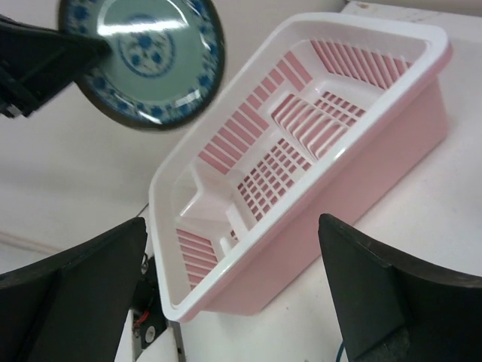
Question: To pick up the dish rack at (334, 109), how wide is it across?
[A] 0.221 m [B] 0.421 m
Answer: B

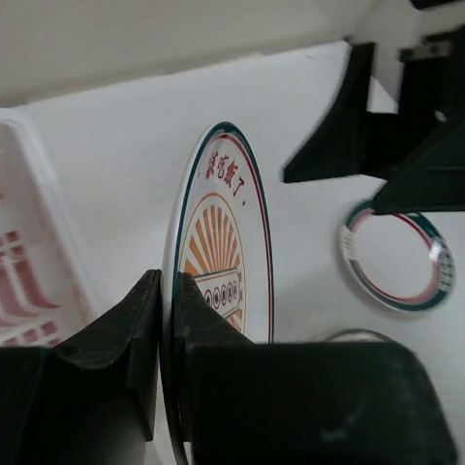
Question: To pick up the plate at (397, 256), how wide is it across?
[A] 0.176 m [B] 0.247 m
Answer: A

